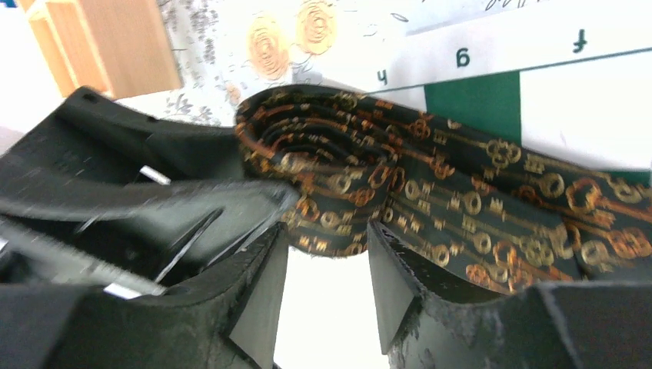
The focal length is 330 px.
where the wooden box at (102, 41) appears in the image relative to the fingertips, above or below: above
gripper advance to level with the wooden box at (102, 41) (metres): 0.141
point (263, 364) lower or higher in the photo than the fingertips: lower
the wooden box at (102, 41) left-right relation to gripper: left
